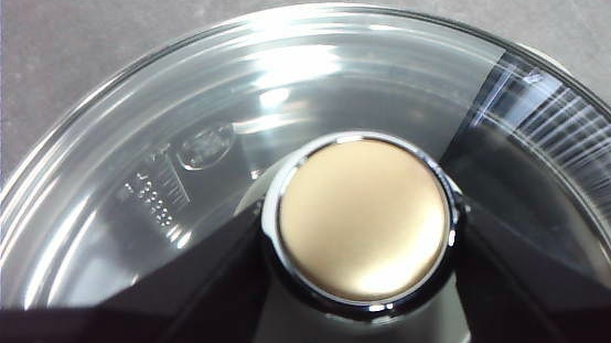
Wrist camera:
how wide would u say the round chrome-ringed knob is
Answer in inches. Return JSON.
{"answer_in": 1.6}
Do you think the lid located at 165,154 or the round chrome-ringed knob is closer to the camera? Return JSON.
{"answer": "round chrome-ringed knob"}
